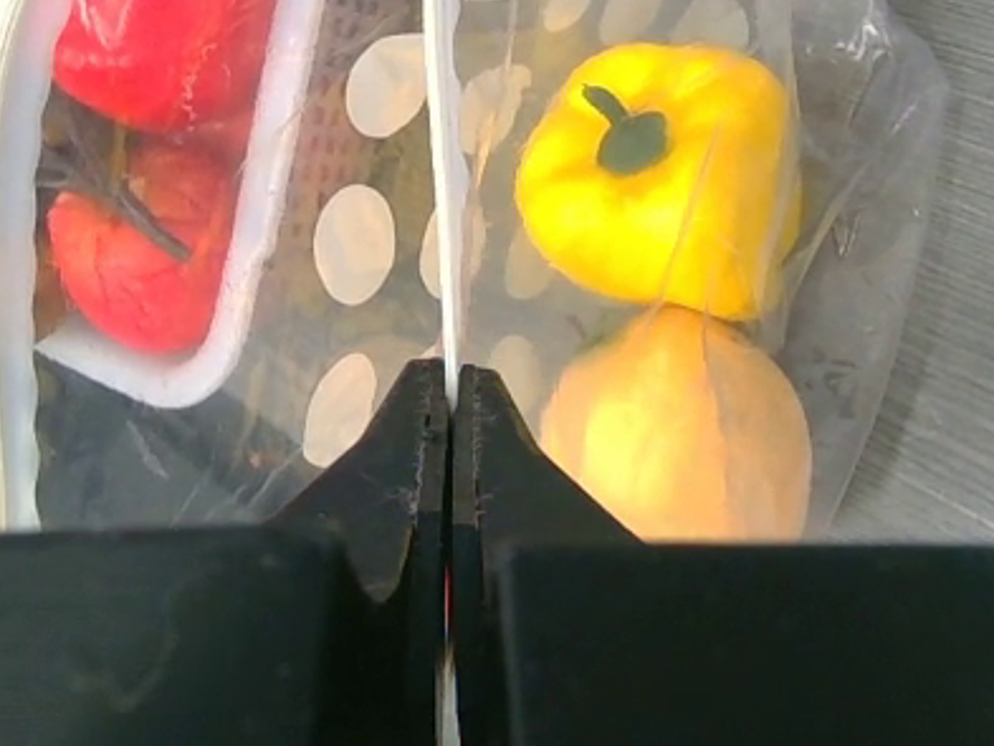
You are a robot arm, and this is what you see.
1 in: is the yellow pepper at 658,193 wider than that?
Yes
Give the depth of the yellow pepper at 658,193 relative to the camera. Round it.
Estimated at 10 in.
